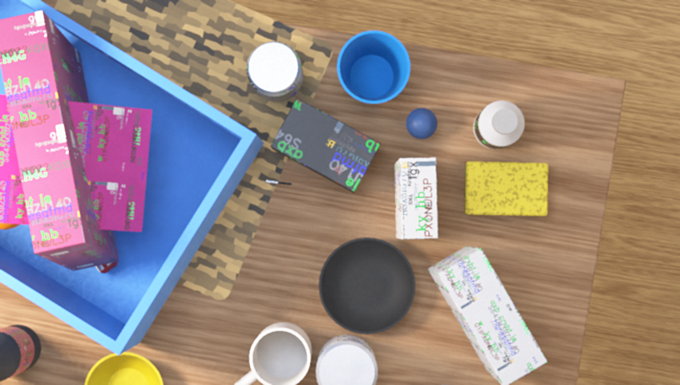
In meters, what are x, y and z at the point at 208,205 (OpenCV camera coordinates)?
(-0.152, 0.015, 1.651)

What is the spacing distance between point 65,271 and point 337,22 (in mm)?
988

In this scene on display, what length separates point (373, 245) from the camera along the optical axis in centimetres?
180.6

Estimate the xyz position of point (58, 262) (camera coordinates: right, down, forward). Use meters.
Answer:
(-0.328, 0.082, 1.663)

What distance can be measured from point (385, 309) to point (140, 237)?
1.063 ft

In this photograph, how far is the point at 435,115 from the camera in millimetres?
1798

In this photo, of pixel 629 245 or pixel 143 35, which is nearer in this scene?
pixel 143 35

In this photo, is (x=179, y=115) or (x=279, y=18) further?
(x=279, y=18)

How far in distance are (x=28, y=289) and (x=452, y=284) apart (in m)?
0.488

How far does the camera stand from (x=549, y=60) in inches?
104.04

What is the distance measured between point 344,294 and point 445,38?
94.5 centimetres

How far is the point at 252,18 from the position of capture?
1827mm

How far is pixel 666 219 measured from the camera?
8.647ft

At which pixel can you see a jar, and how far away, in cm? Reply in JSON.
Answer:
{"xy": [275, 71], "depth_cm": 172.1}

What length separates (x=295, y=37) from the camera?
5.992 feet

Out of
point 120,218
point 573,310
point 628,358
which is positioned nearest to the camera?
point 120,218

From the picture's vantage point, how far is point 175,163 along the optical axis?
1820 millimetres

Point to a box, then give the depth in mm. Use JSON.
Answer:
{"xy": [487, 314], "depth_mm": 1625}

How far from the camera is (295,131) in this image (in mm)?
1754
